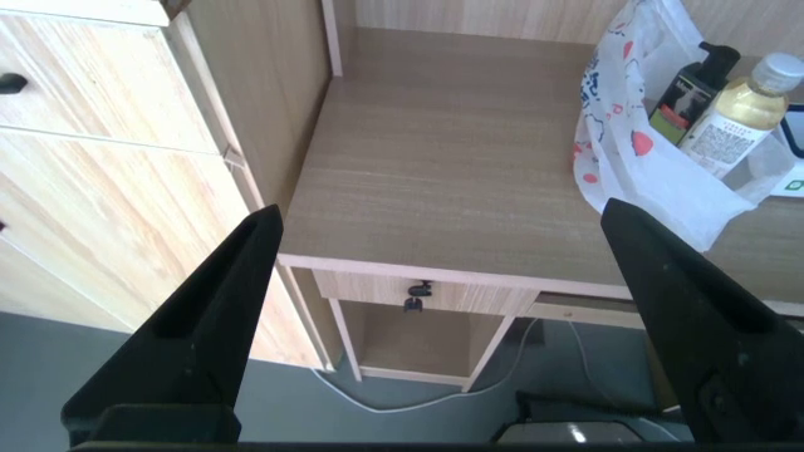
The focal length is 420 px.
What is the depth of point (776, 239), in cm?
49.8
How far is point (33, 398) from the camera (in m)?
1.059
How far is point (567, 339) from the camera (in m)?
1.138
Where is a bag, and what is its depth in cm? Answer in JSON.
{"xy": [632, 168], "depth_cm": 46.2}
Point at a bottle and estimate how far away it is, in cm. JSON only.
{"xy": [746, 111], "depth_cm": 41.8}
